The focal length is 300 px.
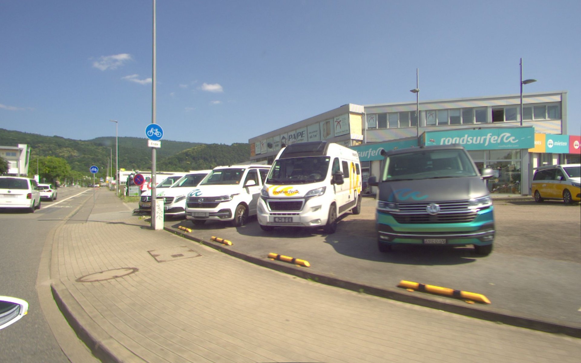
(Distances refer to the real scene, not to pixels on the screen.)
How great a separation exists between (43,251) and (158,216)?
3.30 meters

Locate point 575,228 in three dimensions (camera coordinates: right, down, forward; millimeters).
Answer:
(6131, 850, 6393)

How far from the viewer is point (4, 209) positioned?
17436 millimetres

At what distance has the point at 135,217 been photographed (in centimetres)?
1314

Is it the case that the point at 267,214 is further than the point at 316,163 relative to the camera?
No

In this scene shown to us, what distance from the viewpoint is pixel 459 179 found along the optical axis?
5000 mm

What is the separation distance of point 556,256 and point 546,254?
0.46ft

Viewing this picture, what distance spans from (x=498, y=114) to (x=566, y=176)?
29.0 m

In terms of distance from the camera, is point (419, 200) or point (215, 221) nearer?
point (419, 200)

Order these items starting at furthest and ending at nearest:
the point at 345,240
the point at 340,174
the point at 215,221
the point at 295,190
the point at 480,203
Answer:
the point at 215,221
the point at 340,174
the point at 295,190
the point at 345,240
the point at 480,203

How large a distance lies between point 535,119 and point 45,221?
45.0 meters

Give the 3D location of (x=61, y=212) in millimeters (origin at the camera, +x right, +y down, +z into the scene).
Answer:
(-13701, 1452, 17749)

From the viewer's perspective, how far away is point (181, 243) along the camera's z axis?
7.59 m

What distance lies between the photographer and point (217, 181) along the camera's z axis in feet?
32.0

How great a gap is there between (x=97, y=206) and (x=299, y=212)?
1958 centimetres

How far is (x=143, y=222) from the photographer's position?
38.1 ft

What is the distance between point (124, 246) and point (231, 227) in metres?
2.95

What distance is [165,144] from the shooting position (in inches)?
414

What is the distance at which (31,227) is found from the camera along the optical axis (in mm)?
10916

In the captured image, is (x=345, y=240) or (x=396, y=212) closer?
(x=396, y=212)

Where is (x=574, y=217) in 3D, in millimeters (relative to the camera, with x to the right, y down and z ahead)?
(8320, 863, 8716)

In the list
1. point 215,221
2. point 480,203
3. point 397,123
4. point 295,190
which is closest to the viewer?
point 480,203

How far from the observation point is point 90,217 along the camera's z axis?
1385cm
